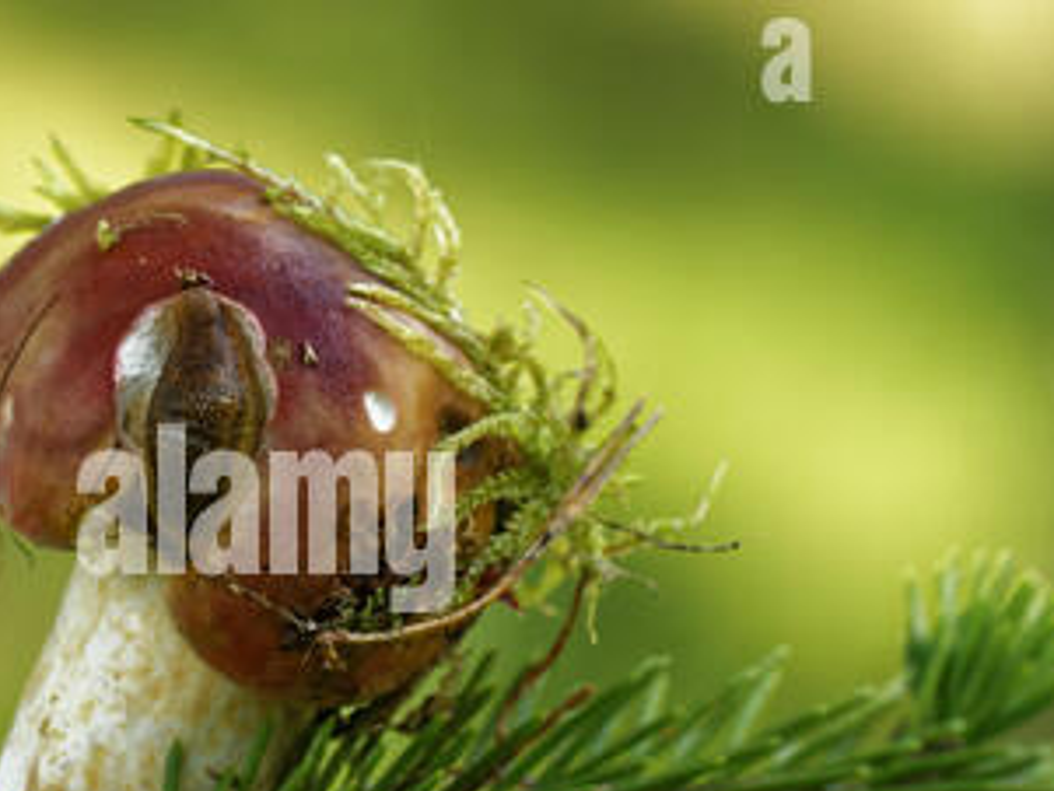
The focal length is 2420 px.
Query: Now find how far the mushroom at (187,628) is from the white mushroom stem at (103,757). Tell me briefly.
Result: Around 1.8 cm, point to point.
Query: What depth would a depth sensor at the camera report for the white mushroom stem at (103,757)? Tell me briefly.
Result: Close to 25.7 cm.
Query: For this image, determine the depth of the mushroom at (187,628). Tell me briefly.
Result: Roughly 25.0 cm from the viewpoint.
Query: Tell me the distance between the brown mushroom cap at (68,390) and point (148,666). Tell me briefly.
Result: Looks like 3.2 cm.
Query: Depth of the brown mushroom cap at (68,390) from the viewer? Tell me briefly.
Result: Its depth is about 24.4 cm.
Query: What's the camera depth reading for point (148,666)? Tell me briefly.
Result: It's 25.7 cm away.
